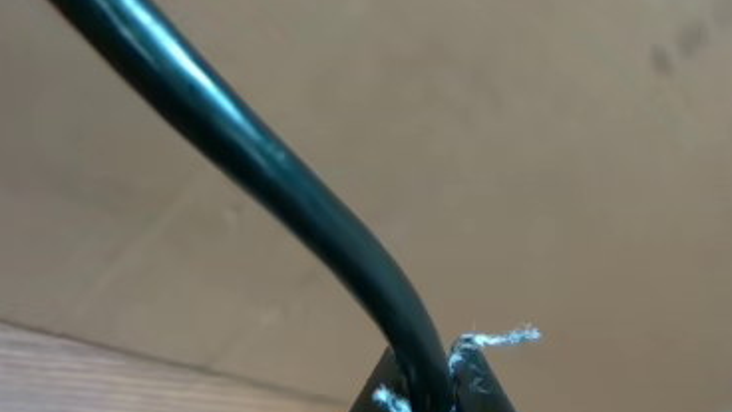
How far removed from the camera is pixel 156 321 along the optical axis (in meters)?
0.615

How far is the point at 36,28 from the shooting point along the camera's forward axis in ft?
1.268

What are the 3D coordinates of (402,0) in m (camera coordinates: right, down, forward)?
(0.022, -0.121, 0.375)

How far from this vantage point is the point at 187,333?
0.633 meters

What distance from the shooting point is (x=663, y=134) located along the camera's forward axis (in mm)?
462

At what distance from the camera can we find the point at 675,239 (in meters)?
0.563

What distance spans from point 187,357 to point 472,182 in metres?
0.343

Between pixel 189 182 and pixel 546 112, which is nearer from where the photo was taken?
pixel 546 112

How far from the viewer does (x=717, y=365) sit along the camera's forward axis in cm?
76.3

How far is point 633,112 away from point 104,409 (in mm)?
509

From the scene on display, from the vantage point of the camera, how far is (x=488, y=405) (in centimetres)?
7.3

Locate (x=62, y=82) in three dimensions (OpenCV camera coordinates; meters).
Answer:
(-0.183, -0.077, 0.414)

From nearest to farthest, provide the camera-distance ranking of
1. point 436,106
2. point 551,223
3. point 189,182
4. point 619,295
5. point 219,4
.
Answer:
point 219,4, point 436,106, point 189,182, point 551,223, point 619,295

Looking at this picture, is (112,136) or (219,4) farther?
(112,136)

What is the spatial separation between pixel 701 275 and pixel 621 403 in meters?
0.285

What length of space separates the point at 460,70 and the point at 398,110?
0.170 feet

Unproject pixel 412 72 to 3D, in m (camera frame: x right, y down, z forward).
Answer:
(0.031, -0.087, 0.414)

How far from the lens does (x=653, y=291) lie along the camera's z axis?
62.6 centimetres

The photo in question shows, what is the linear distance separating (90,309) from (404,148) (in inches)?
12.50

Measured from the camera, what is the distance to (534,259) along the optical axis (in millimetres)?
574

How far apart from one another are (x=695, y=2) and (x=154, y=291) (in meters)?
0.477

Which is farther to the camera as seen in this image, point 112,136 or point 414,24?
point 112,136

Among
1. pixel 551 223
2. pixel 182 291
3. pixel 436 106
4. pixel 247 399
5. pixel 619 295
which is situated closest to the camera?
pixel 436 106
